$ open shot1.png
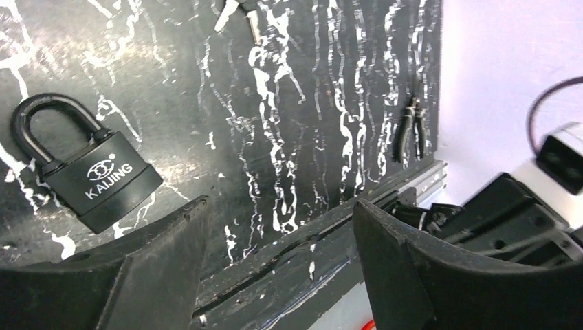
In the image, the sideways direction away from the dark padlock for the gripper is right.
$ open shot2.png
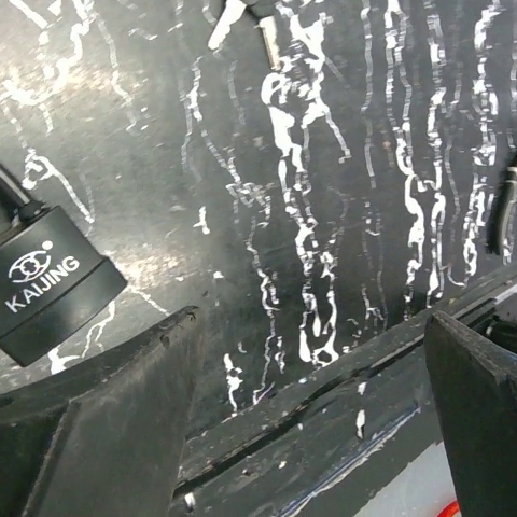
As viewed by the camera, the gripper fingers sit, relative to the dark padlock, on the right.
